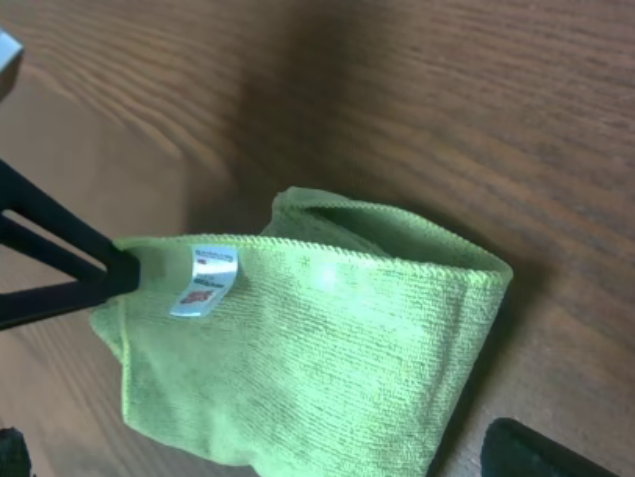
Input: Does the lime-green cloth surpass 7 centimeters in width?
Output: Yes
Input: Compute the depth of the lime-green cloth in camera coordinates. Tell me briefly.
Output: Roughly 21.0 centimeters from the viewpoint.
